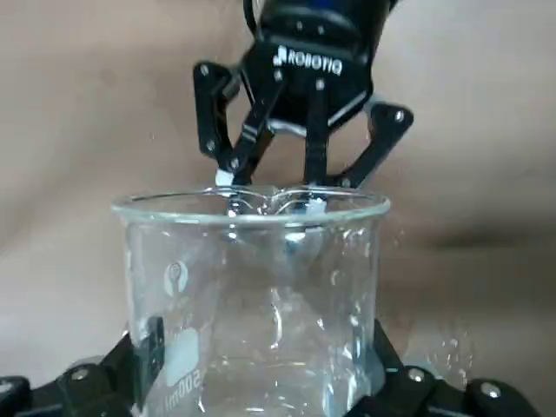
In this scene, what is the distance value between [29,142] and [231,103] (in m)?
0.24

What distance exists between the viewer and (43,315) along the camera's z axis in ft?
1.17

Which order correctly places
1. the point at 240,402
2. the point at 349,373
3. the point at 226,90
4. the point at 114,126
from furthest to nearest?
the point at 114,126, the point at 349,373, the point at 226,90, the point at 240,402

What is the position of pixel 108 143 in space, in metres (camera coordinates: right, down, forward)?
(-0.191, -0.078, 0.374)

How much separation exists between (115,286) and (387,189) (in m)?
0.30

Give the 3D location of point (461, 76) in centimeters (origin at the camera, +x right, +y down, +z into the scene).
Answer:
(19.4, -14.6, 35.6)

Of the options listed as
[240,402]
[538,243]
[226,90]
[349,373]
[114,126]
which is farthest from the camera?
[114,126]

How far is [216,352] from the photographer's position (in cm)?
19.8

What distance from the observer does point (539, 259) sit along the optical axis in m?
0.33

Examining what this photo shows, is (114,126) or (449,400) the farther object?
(114,126)

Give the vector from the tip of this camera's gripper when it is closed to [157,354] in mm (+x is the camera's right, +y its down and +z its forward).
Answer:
(-42, 8, -19)

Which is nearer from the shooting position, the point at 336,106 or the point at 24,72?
the point at 336,106

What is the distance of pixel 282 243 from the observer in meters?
0.22

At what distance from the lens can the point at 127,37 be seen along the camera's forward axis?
1.267ft

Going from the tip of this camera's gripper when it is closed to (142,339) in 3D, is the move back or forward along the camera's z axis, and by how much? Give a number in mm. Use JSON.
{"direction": "back", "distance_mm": 34}

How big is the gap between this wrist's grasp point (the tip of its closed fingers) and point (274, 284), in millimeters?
73

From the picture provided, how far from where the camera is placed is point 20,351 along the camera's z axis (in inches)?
13.96

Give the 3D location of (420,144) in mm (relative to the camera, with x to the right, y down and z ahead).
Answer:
(147, -72, 351)

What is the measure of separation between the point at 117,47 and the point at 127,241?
0.775 ft

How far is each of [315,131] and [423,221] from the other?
0.21m

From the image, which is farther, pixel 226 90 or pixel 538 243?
pixel 538 243

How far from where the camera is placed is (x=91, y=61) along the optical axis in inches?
15.20

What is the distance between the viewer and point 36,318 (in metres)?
0.36

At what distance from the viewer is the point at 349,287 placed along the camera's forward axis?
0.27m

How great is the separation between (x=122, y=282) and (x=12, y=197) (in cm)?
16.2

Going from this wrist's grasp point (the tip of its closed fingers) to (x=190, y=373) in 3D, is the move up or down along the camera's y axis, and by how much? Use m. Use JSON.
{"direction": "down", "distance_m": 0.035}

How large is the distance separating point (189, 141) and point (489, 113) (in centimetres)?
31.9
